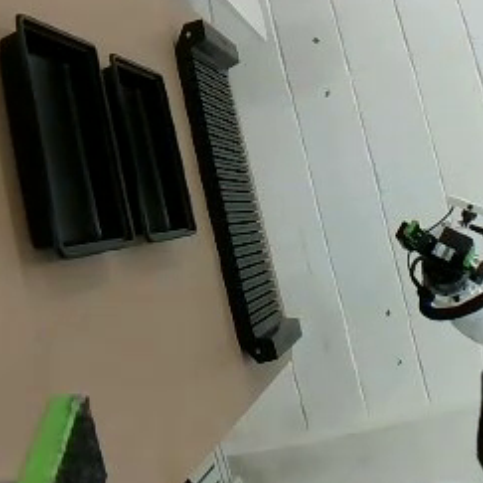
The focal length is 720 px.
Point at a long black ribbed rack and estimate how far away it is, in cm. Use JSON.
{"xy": [203, 52], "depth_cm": 101.2}
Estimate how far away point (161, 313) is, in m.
0.71
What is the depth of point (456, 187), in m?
2.06
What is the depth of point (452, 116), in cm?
207.9
